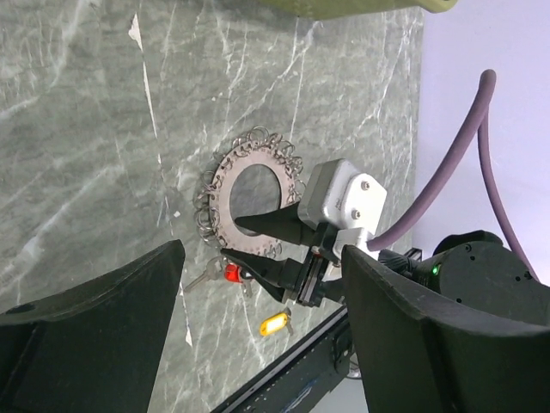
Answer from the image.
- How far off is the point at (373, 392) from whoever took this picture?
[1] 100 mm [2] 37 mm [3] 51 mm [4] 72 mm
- [1]
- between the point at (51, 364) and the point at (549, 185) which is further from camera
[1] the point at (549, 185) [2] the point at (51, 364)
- [1]
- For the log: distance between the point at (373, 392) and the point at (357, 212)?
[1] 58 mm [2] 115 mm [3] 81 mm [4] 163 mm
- [2]
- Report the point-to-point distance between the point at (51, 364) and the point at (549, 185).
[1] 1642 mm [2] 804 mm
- [2]
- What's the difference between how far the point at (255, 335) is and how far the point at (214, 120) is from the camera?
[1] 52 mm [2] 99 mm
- [2]
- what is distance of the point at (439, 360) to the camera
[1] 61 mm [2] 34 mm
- [1]
